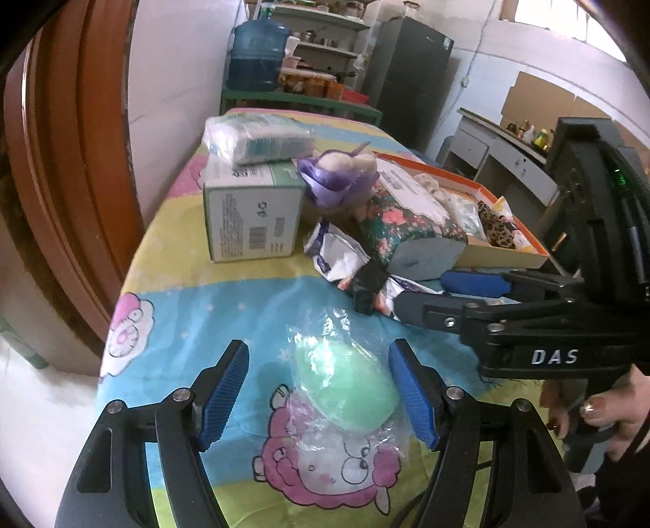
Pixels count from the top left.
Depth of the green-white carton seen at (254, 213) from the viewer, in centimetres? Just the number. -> 16.0
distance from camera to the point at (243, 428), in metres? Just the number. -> 0.109
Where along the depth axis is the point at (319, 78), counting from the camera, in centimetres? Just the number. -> 94.5
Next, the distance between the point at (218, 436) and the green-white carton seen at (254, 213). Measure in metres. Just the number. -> 0.134
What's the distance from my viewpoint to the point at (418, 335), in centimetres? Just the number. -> 17.6
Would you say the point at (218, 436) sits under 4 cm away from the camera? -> no
